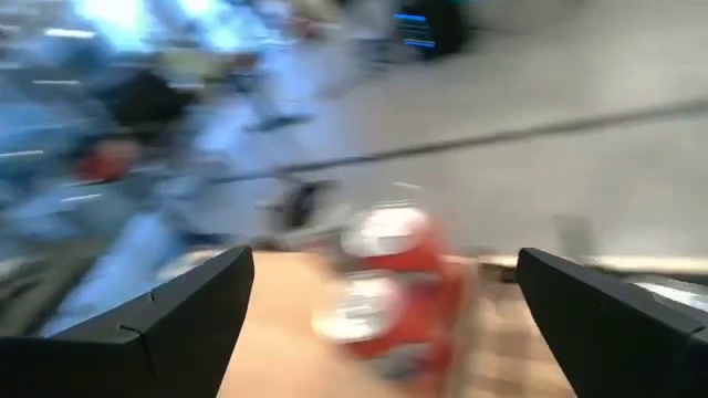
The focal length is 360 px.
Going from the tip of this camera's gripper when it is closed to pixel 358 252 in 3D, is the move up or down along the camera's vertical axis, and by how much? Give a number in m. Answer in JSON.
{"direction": "down", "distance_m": 0.023}

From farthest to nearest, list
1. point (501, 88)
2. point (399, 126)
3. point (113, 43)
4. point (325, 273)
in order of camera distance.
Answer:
point (113, 43)
point (399, 126)
point (501, 88)
point (325, 273)

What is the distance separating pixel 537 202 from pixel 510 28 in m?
1.668

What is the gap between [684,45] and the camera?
1.718m

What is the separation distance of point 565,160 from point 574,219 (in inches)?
13.33

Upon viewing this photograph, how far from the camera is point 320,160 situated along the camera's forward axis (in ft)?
8.599

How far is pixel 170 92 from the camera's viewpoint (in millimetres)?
2268

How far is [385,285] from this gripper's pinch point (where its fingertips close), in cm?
14.7

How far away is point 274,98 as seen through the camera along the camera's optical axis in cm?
387.8

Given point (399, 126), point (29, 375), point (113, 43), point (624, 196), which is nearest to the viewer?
point (29, 375)

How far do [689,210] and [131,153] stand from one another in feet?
8.933

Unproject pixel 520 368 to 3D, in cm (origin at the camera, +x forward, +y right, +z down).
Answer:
(41.6, 18.6, 19.8)

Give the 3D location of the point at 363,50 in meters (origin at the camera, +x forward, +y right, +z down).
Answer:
(3.606, 0.022, -1.500)

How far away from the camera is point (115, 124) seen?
2171mm

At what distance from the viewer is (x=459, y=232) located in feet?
5.341

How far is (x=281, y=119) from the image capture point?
3453 millimetres

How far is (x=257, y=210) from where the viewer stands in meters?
2.564

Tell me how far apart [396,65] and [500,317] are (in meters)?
2.903

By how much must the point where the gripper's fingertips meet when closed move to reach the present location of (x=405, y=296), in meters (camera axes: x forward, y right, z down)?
(0.148, 0.021, 0.052)

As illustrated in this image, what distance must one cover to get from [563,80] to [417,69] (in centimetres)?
117.4

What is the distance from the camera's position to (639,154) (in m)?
1.455

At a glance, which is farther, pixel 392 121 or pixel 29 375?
pixel 392 121

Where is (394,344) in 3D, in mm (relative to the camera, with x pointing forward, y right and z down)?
(240, 22, 97)

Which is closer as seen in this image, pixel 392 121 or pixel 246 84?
pixel 392 121

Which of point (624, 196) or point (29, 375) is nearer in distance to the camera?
point (29, 375)

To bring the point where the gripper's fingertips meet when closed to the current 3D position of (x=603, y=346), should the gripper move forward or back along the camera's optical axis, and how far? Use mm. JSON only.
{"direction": "back", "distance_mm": 34}

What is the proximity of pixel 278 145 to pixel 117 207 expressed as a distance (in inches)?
54.71
